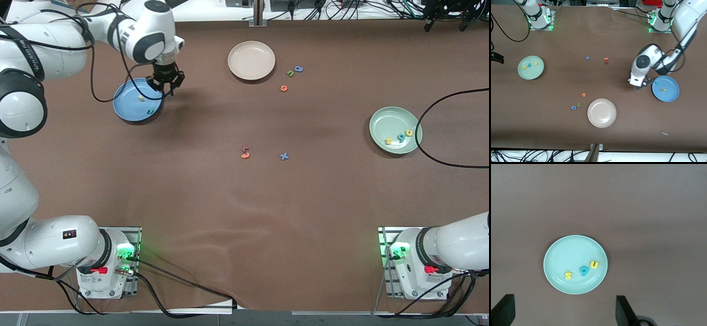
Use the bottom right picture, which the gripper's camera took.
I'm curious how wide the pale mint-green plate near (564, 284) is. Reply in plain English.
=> 19.8cm wide.
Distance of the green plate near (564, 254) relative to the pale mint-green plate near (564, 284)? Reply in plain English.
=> Around 10.4cm.
